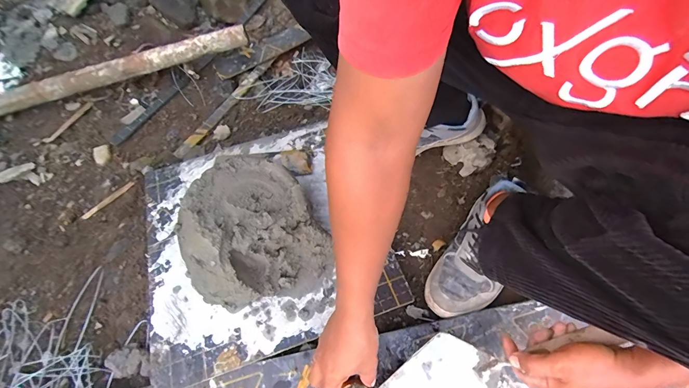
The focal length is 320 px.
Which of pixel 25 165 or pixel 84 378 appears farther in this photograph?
pixel 25 165

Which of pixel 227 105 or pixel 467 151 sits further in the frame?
pixel 227 105

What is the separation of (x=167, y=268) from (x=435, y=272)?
1.583 feet

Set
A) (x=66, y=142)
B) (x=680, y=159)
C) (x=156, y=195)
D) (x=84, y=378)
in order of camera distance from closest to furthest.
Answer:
1. (x=680, y=159)
2. (x=84, y=378)
3. (x=156, y=195)
4. (x=66, y=142)

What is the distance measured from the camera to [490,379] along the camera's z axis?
451mm

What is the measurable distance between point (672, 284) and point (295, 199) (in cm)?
45.0

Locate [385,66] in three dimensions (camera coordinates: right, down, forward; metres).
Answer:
(0.031, -0.095, 0.243)

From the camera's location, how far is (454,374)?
460 mm

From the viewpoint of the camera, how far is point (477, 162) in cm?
66.8

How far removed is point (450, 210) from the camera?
648 millimetres

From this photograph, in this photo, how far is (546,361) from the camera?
15.21 inches

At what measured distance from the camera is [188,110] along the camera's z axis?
2.655 feet

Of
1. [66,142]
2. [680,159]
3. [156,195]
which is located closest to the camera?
[680,159]

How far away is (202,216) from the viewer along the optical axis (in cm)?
49.7

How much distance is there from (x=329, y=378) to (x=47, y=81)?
866 millimetres

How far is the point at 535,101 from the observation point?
37.1cm

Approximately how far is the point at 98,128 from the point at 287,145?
458 millimetres

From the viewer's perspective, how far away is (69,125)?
76.9cm

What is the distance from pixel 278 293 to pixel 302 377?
0.134 metres

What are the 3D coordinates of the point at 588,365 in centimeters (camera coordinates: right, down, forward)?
(27.5, 19.4, 36.6)

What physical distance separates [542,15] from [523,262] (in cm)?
29.0

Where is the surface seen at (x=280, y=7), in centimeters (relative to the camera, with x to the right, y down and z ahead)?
(-19.6, -57.2, 99.3)
